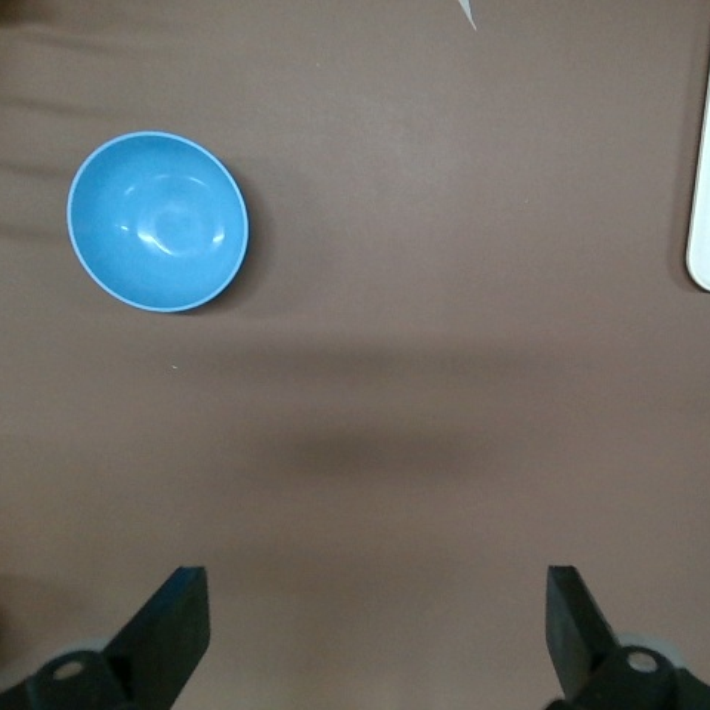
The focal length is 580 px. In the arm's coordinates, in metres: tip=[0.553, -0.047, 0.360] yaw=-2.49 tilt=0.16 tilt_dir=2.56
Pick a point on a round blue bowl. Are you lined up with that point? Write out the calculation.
Round blue bowl: at (156, 213)
Where the gripper would land: (382, 334)
Error right in the picture ~ -0.183 m
Error up in the picture ~ 0.109 m
Picture right, in the arm's axes = (cos(yaw), sin(yaw)) = (cos(-2.49), sin(-2.49)) = (-0.795, -0.606)
Picture up, in the arm's axes = (-sin(yaw), cos(yaw)) = (0.606, -0.795)
Move = error right * picture right + error up * picture up = -0.183 * (-0.795, -0.606) + 0.109 * (0.606, -0.795) = (0.212, 0.024) m
Target = tip + move = (0.553, -0.047) + (0.212, 0.024) = (0.765, -0.023) m
Distance to move = sqrt(0.212**2 + 0.024**2) = 0.213 m
Lined up (within 0.02 m)? 0.213 >= 0.02, so no
